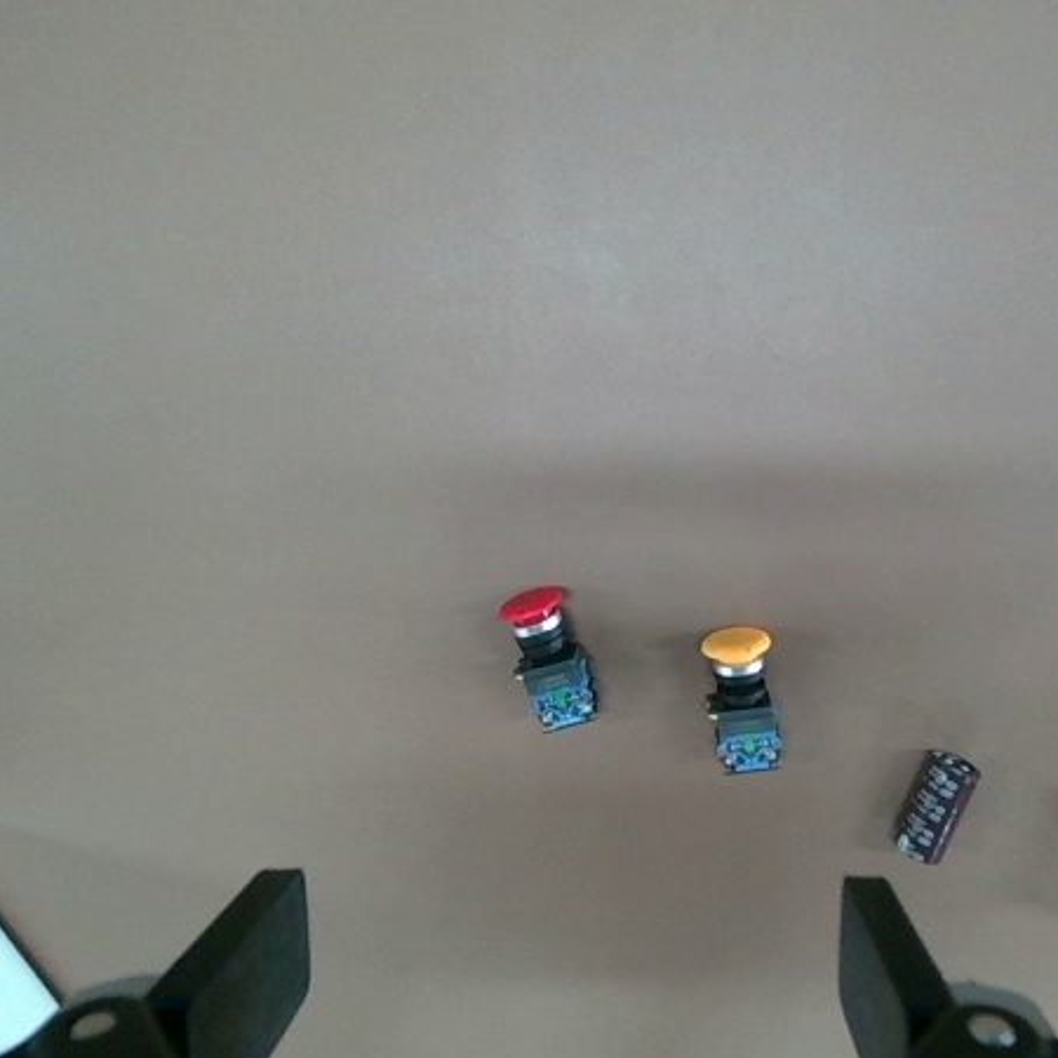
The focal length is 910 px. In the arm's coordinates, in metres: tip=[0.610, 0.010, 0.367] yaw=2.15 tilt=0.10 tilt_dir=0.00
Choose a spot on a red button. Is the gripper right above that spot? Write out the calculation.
Red button: at (534, 605)
Spot straight below the gripper: (652, 545)
Offset right in the image ≈ -0.065 m
Offset up in the image ≈ -0.030 m
Image right, in the arm's axes = (cos(yaw), sin(yaw)) = (cos(2.15), sin(2.15)) = (-0.547, 0.837)
Image up, in the arm's axes = (-sin(yaw), cos(yaw)) = (-0.837, -0.547)
Move = offset right × image right + offset up × image up = -0.065 × (-0.547, 0.837) + (-0.030) × (-0.837, -0.547) = (0.061, -0.038) m
New position = tip + move = (0.610, 0.010) + (0.061, -0.038) = (0.671, -0.028) m
Distance to move = √(0.061² + (-0.038)²) = 0.072 m
Lined up (within 0.02 m)? 0.072 ≥ 0.02, so no
